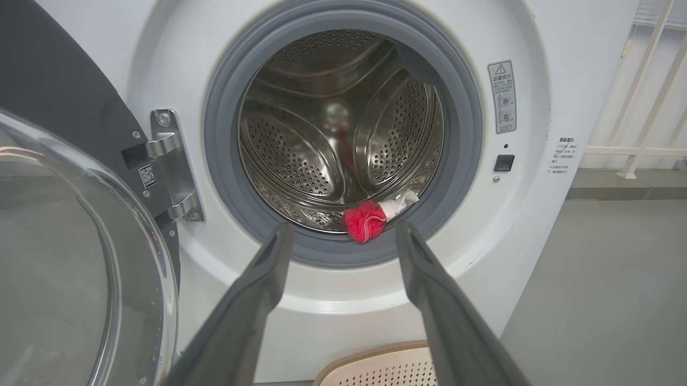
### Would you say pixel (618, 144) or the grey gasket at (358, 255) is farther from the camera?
pixel (618, 144)

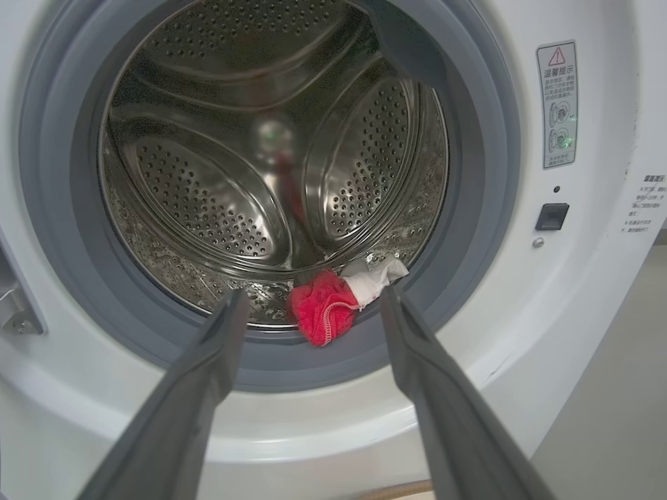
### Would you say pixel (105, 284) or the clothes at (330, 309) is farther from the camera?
the clothes at (330, 309)

